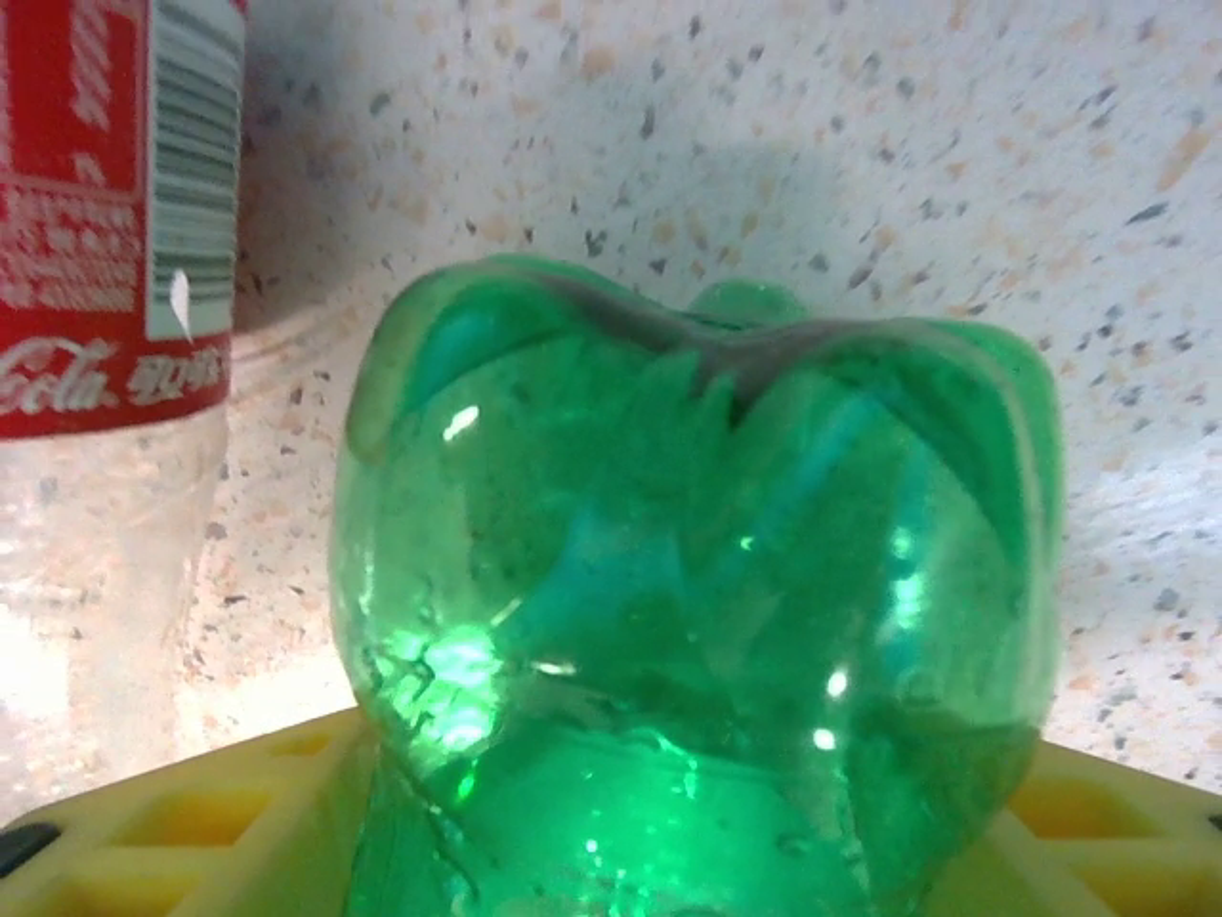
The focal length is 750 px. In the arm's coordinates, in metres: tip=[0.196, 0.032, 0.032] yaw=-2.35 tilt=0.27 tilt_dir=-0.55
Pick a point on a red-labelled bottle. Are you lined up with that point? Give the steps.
Red-labelled bottle: at (115, 211)
Spot straight below the gripper: (625, 743)
Gap right in the image ≈ -0.048 m
Gap up in the image ≈ 0.063 m
Image right, in the arm's axes = (cos(yaw), sin(yaw)) = (cos(-2.35), sin(-2.35)) = (-0.703, -0.711)
Image up, in the arm's axes = (-sin(yaw), cos(yaw)) = (0.711, -0.703)
Move = gap right * image right + gap up * image up = -0.048 * (-0.703, -0.711) + 0.063 * (0.711, -0.703) = (0.079, -0.010) m
New position = tip + move = (0.196, 0.032) + (0.079, -0.010) = (0.275, 0.022) m
Length of the move = sqrt(0.079^2 + (-0.010)^2) = 0.080 m
Lined up (within 0.02 m)? 0.080 >= 0.02, so no
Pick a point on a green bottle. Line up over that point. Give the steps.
Green bottle: at (688, 574)
Spot straight below the gripper: (625, 743)
Gap right in the image ≈ 0.007 m
Gap up in the image ≈ 0.031 m
Image right, in the arm's axes = (cos(yaw), sin(yaw)) = (cos(-2.35), sin(-2.35)) = (-0.703, -0.711)
Image up, in the arm's axes = (-sin(yaw), cos(yaw)) = (0.711, -0.703)
Move = gap right * image right + gap up * image up = 0.007 * (-0.703, -0.711) + 0.031 * (0.711, -0.703) = (0.017, -0.027) m
New position = tip + move = (0.196, 0.032) + (0.017, -0.027) = (0.213, 0.005) m
Length of the move = sqrt(0.017^2 + (-0.027)^2) = 0.032 m
Lined up before moving (within 0.02 m)? 0.032 >= 0.02, so no
